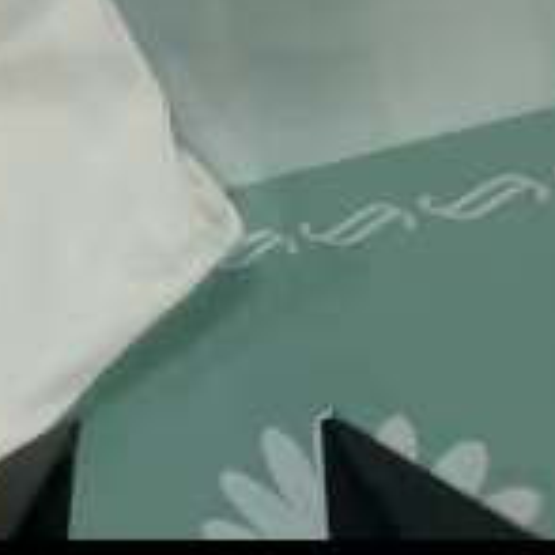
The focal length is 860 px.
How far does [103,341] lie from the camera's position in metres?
0.305

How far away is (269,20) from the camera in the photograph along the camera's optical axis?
26.4cm

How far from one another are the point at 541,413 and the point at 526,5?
118mm

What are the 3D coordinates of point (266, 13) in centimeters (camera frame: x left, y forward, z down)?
(0.4, 26.4, -8.1)

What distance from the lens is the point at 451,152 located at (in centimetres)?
26.0

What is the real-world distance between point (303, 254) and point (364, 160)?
0.117ft

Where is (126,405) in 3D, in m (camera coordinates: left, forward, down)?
(0.055, 0.311, 0.047)

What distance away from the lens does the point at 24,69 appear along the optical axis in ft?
0.956

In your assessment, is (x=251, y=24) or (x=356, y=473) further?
(x=251, y=24)

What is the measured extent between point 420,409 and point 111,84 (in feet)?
0.478

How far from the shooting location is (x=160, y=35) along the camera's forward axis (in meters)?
0.275

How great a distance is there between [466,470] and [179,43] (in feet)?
0.534

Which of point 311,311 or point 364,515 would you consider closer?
point 364,515

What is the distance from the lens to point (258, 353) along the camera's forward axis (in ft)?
0.955

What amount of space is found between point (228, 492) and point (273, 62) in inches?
5.86

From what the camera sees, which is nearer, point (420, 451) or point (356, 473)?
point (356, 473)

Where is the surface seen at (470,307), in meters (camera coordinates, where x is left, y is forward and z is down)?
(-0.058, 0.269, 0.009)

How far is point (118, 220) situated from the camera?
0.969 feet

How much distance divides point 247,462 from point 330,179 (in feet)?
0.338

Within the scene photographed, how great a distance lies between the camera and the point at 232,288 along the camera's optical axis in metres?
0.289

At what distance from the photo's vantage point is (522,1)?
0.245 metres
